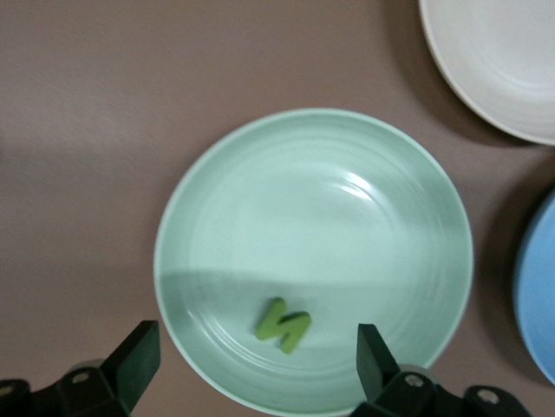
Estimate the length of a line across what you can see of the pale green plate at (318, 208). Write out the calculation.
Real size ≈ 19.5 cm
Opposite edges: (173, 340), (449, 179)
Size in the image = √((449 - 173)² + (340 - 179)²) = 320 px
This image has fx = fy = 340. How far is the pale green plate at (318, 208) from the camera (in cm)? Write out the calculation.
Depth = focal length × real size / size in the image = 340 × 19.5 / 320 = 20.7 cm
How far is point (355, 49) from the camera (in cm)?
21.4
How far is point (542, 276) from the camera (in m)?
0.233
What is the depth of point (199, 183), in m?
0.202
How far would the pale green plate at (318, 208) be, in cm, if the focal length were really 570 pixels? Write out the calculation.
Depth = focal length × real size / size in the image = 570 × 19.5 / 320 = 34.7 cm
